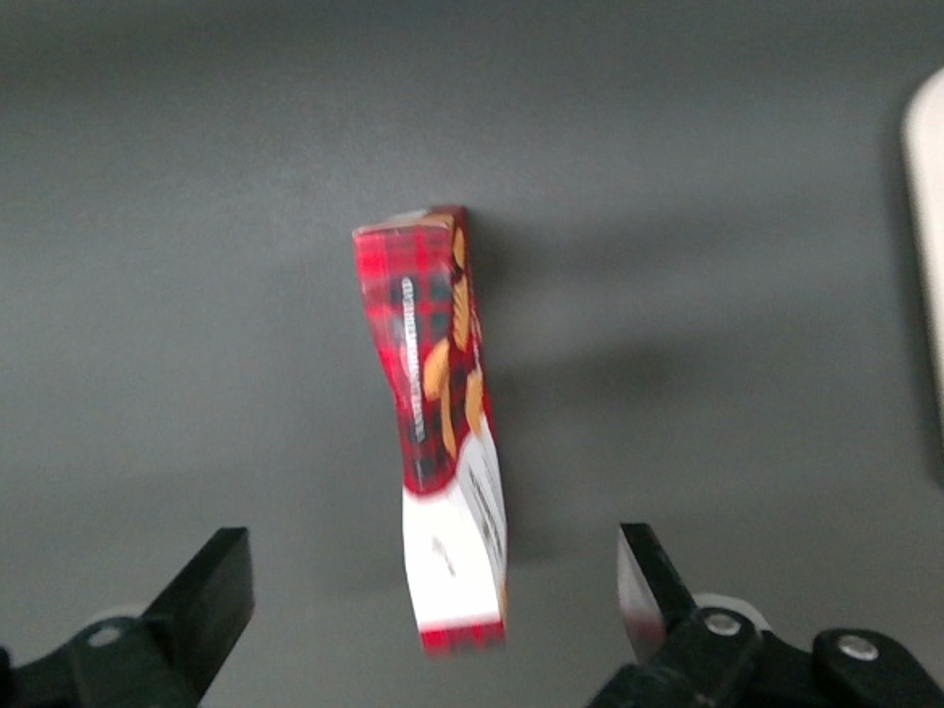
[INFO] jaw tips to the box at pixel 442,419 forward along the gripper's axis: 10.7 centimetres
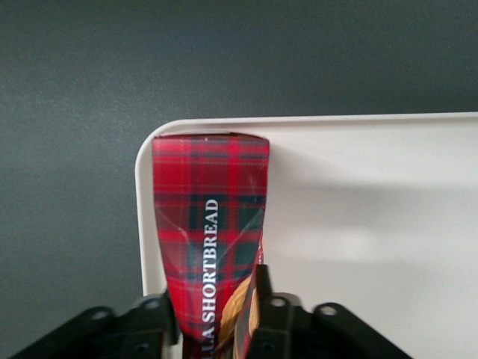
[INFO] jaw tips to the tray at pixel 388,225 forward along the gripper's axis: 4.6 centimetres
